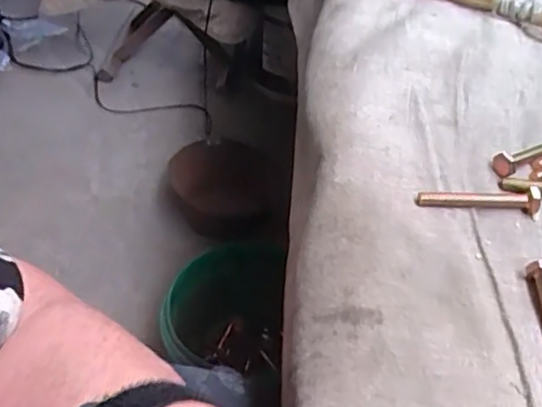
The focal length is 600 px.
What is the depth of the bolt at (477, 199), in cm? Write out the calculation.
Opposite edges: (416, 205), (541, 200)
Actual span ≈ 6.7 cm
Span in pixels = √((541 − 416)² + (205 − 200)²) = 125 px
Depth = focal length × actual span ÷ span in pixels = 600 × 6.7 ÷ 125 = 32.2 cm
